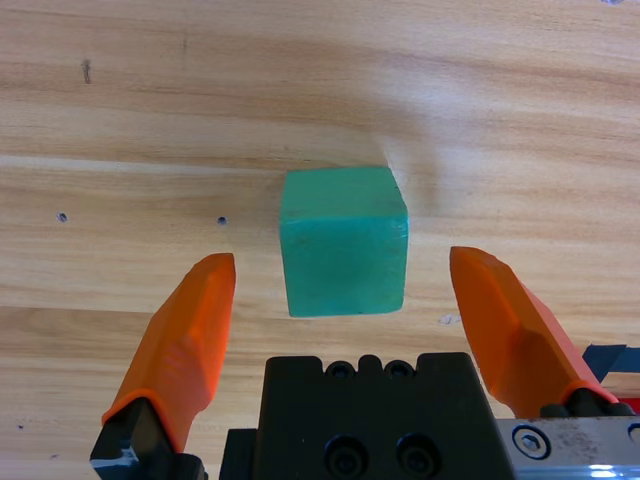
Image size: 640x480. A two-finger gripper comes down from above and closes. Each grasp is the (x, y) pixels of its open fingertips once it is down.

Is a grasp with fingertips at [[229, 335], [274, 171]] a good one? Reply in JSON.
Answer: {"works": false, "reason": "slips"}

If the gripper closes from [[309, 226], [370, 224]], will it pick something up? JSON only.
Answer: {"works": false, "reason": "too_narrow"}

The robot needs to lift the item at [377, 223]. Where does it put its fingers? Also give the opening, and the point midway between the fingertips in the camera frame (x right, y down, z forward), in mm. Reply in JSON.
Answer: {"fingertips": [[260, 227], [419, 223]], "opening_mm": 62, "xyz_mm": [8, -7, 154]}

